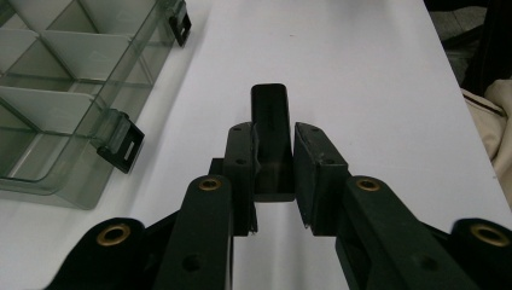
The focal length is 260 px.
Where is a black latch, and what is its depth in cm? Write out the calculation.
Position in the image: (116, 141)
Opposite edges: (108, 160), (128, 118)
Span in pixels = √((128 − 108)² + (160 − 118)²) = 47 px
Real span ≈ 2.6 cm
Depth = focal length × real span / span in pixels = 260 × 2.6 / 47 = 14.4 cm
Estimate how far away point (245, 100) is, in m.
0.186
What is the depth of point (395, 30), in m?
0.226
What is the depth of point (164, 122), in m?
0.177
